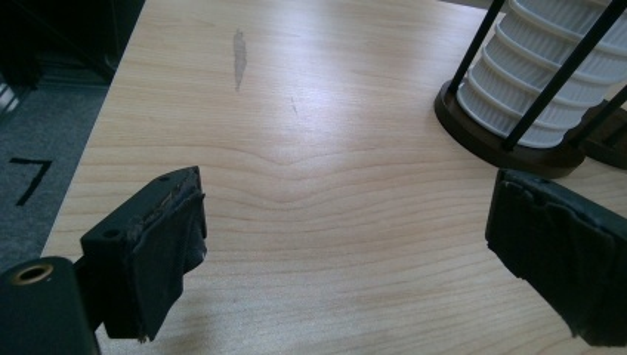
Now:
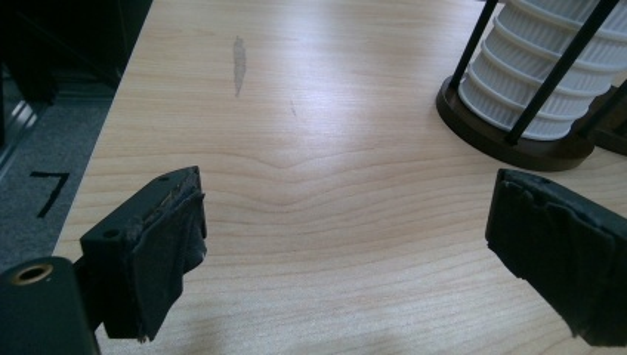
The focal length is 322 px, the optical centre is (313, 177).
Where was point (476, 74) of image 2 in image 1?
[476, 80]
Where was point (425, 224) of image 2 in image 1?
[423, 226]
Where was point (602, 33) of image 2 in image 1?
[601, 46]
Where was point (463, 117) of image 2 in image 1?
[461, 122]
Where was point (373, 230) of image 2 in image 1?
[373, 230]
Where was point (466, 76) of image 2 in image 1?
[465, 81]
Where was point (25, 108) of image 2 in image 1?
[6, 92]
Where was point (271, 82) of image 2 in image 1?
[271, 77]
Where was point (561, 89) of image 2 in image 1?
[558, 99]
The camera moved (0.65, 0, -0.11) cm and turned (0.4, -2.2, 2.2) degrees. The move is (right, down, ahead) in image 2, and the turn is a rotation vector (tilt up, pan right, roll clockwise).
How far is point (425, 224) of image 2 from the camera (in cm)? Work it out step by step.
In image 1: (423, 226)
Lens distortion: small
Corrected for the turn = (423, 226) rotated by (-0.4, 2.2, -2.2) degrees = (439, 224)
Disparity in x = 439 - 425 = 14 px
Pixels from centre = 439 - 313 = 126 px
Depth = (focal length * move right - pixels from centre * move ahead) / disparity = (322 * 0.65 - 126 * (-0.11)) / 14 = (209.3 - (-13.86)) / 14 = 223.16 / 14 = 15.9 cm
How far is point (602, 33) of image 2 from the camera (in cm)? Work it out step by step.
In image 1: (601, 46)
Lens distortion: small
Corrected for the turn = (601, 46) rotated by (-0.4, 2.2, -2.2) degrees = (618, 32)
Disparity in x = 618 - 602 = 16 px
Pixels from centre = 618 - 313 = 305 px
Depth = (focal length * move right - pixels from centre * move ahead) / disparity = (322 * 0.65 - 305 * (-0.11)) / 16 = (209.3 - (-33.55)) / 16 = 242.85 / 16 = 15.2 cm
